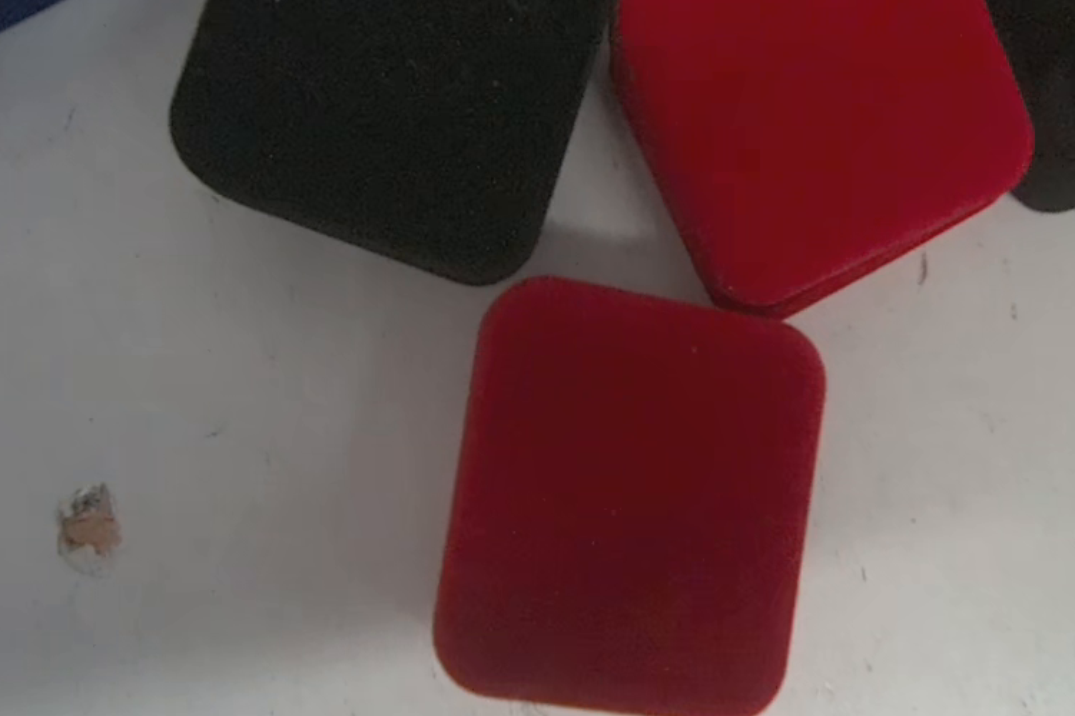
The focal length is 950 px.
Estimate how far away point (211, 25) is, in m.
0.141
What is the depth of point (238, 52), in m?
0.142
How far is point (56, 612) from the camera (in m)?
0.152
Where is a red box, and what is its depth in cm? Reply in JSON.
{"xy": [820, 99], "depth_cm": 15.9}
